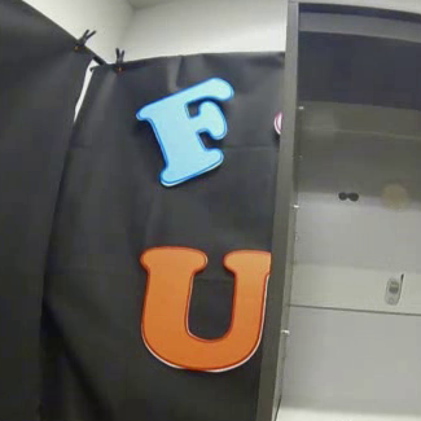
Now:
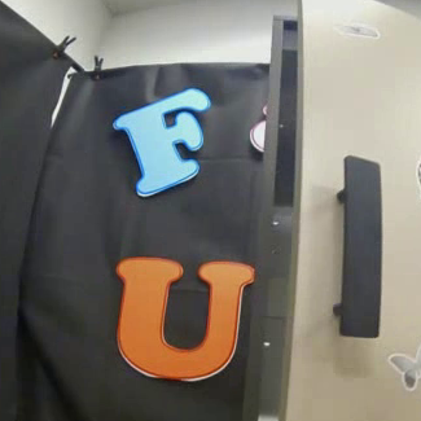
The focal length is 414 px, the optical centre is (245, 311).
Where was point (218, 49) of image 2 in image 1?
[239, 39]
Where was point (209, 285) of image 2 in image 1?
[234, 274]
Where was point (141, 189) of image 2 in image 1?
[166, 179]
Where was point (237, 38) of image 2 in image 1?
[258, 28]
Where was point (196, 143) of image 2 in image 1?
[220, 131]
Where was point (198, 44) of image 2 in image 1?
[220, 35]
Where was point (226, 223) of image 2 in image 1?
[250, 211]
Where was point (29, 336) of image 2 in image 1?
[53, 326]
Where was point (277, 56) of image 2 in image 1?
[293, 44]
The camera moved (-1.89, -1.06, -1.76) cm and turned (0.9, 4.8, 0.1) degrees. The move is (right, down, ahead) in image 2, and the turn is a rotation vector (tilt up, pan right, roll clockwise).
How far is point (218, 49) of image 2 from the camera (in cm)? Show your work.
Match in image 1: (239, 39)
Lens distortion: too large to triangulate
Estimated depth ≈ 122.0 cm
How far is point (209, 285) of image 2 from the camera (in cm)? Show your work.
Match in image 1: (234, 274)
Lens distortion: too large to triangulate
Estimated depth ≈ 84.9 cm
